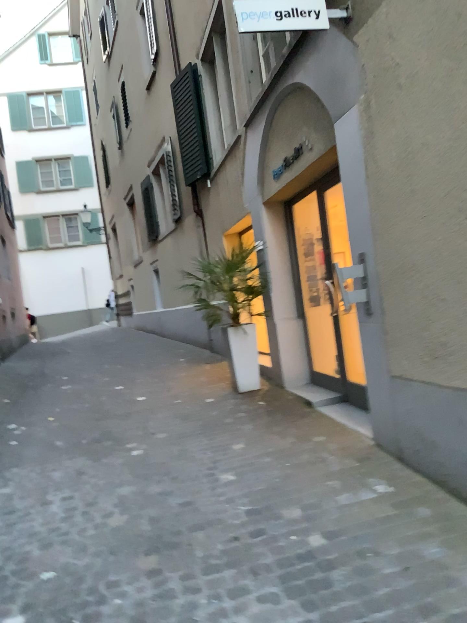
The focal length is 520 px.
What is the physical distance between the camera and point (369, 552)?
227 cm

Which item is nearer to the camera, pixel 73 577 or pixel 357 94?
pixel 73 577

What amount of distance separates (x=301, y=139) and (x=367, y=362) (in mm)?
1889

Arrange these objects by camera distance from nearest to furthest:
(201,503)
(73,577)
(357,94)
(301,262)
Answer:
1. (73,577)
2. (201,503)
3. (357,94)
4. (301,262)

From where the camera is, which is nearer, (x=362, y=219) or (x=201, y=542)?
(x=201, y=542)

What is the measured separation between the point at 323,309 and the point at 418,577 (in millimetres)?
2881

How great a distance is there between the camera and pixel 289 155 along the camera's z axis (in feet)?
14.5

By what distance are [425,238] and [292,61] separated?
215 centimetres

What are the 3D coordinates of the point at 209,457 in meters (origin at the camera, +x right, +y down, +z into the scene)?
(-0.16, 1.07, 3.63)

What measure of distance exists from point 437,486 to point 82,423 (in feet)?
11.0

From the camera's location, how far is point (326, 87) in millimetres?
3492

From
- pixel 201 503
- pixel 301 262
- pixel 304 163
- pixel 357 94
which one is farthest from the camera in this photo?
pixel 301 262

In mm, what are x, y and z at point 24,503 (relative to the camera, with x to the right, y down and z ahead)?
(-1289, 1232, 3209)

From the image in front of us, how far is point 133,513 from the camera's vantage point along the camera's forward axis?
2.88 metres

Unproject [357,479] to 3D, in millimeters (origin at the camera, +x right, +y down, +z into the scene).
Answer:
(728, 1016, 3014)

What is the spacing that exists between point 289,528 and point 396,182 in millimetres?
1873

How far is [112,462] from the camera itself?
3762 millimetres

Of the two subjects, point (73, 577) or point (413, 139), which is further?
point (413, 139)

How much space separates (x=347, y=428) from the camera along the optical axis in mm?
3971

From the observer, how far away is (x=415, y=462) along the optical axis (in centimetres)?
292

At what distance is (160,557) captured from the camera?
2408mm

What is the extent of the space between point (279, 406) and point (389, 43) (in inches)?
122

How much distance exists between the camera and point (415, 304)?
2748mm
